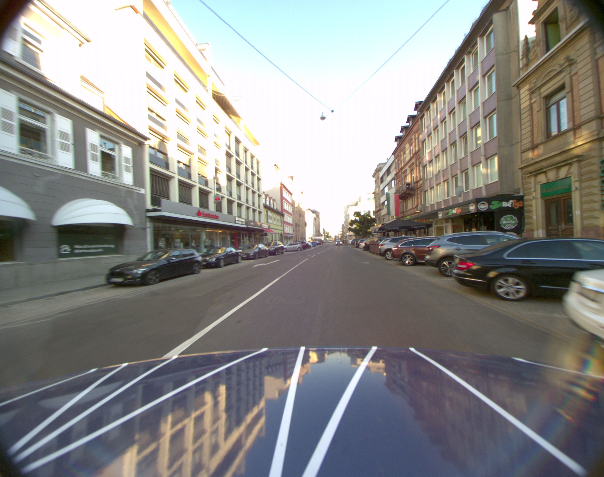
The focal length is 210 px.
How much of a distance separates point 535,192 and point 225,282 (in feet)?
55.1

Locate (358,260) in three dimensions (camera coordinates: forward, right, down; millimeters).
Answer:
(15956, 4145, 1501)

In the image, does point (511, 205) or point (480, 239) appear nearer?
point (480, 239)

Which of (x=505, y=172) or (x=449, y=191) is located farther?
(x=449, y=191)

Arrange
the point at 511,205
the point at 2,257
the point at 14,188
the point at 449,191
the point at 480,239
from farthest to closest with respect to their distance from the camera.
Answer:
the point at 449,191
the point at 511,205
the point at 2,257
the point at 14,188
the point at 480,239

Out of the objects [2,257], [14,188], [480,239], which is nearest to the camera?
[480,239]

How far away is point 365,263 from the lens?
14.1 meters

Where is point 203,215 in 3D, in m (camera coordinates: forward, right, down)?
(17.97, -8.48, -2.13)

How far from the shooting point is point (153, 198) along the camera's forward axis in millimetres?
14892

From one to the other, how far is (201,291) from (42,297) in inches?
198

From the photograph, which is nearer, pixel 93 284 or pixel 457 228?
pixel 93 284

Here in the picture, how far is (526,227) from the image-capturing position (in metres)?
12.2

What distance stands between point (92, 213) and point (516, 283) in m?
15.4

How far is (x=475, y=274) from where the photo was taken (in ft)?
16.7

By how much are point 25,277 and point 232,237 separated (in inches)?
958

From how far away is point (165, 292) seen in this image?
25.5ft

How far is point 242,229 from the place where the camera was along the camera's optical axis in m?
28.2

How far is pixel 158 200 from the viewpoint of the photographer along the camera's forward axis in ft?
50.4

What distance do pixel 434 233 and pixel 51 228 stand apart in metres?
29.1

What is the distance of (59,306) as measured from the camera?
253 inches

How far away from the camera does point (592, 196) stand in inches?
357

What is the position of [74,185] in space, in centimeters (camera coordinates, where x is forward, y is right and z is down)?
(997, -1075, -259)

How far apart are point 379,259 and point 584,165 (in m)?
10.8
